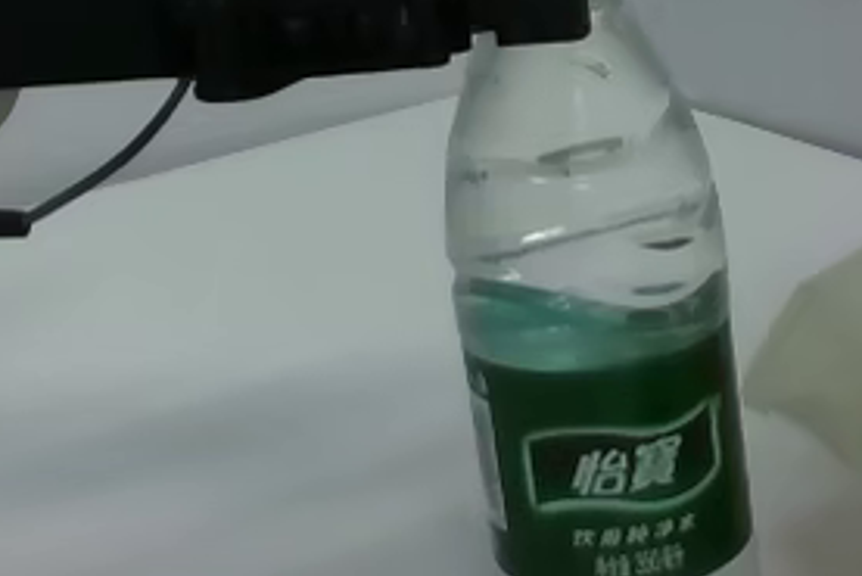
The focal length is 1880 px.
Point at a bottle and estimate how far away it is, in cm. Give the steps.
Pixel: (592, 328)
Edge pixels: (456, 303), (725, 269)
Apparent span = sqrt((725 - 456)^2 + (303 - 269)^2) = 271 px
Real span ≈ 5.7 cm
Depth = focal length * real span / apparent span = 1880 * 5.7 / 271 = 39.5 cm
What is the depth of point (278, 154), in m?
0.886
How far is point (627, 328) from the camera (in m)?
0.386
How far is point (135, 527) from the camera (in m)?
0.538
